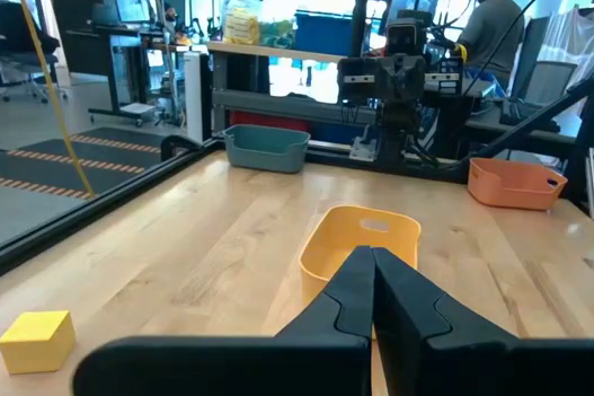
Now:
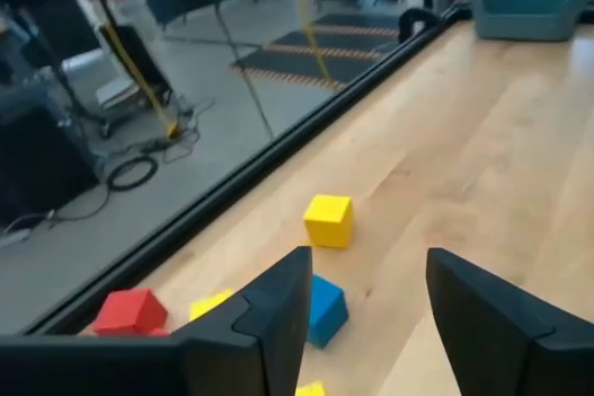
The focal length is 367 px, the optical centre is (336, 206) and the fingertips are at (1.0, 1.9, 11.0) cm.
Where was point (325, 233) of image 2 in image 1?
[28, 355]
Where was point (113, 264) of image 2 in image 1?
out of view
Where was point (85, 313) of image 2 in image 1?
out of view
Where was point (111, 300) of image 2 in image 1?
out of view
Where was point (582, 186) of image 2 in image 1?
[294, 282]
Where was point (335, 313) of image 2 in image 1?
out of view
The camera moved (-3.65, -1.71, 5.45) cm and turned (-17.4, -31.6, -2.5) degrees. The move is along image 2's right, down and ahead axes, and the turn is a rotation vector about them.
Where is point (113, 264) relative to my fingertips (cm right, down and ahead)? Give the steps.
Same point in image 1: out of view, so can't triangulate
Estimated depth ~ 28.9 cm
Right of the camera ~ -17.8 cm
Down from the camera ~ 4.7 cm
From the fingertips = (right, down, depth) - fingertips = (-17.8, 4.7, 28.9) - (1.0, 1.9, 11.0) = (-18.8, 2.8, 17.9) cm
Would closing now pinch that exact spot? no
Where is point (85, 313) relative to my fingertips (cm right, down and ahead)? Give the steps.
Same point in image 1: out of view, so can't triangulate
Estimated depth ~ 26.7 cm
Right of the camera ~ -18.6 cm
Down from the camera ~ 7.9 cm
From the fingertips = (right, down, depth) - fingertips = (-18.6, 7.9, 26.7) - (1.0, 1.9, 11.0) = (-19.6, 6.0, 15.7) cm
Would closing now pinch that exact spot? no
